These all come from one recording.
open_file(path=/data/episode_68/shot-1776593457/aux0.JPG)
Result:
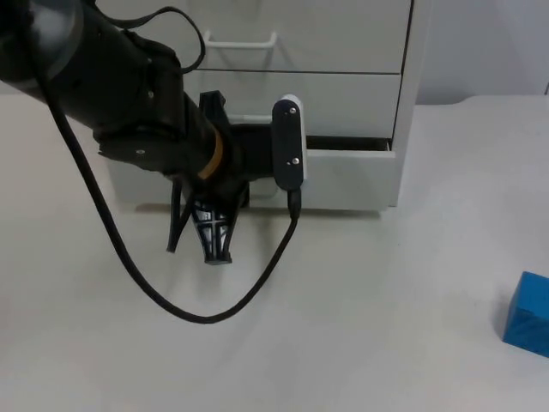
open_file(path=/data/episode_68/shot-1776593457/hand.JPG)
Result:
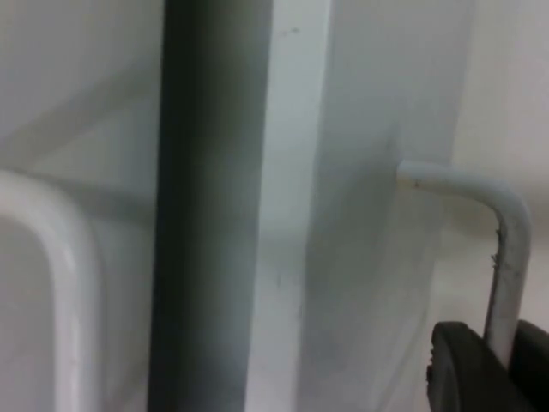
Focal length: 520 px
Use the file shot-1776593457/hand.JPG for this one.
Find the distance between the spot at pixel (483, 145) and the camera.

approx. 6.4 inches

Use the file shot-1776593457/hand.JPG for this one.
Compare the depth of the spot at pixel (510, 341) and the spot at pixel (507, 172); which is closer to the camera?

the spot at pixel (510, 341)

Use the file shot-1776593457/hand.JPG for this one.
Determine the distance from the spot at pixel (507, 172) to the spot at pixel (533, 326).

approx. 2.4 inches

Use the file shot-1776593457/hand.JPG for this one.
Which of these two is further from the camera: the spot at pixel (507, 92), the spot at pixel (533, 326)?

the spot at pixel (507, 92)

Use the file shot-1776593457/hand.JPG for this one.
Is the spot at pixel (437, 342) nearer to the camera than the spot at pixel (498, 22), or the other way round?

the spot at pixel (437, 342)

